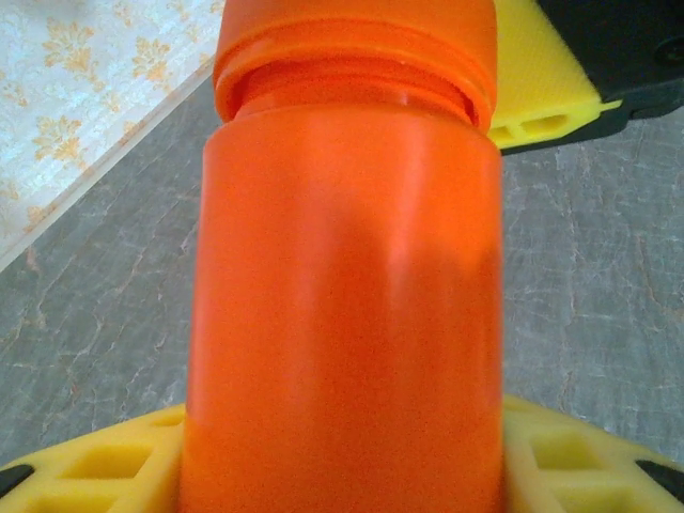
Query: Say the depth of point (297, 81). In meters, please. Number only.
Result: 0.061
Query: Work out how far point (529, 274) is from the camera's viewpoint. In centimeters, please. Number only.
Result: 32.5
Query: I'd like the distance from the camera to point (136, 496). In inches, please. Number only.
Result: 2.1
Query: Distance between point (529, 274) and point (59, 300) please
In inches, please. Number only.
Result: 16.0
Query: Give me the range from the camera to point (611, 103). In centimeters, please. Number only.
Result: 8.8
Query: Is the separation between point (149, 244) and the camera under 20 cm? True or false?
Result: False
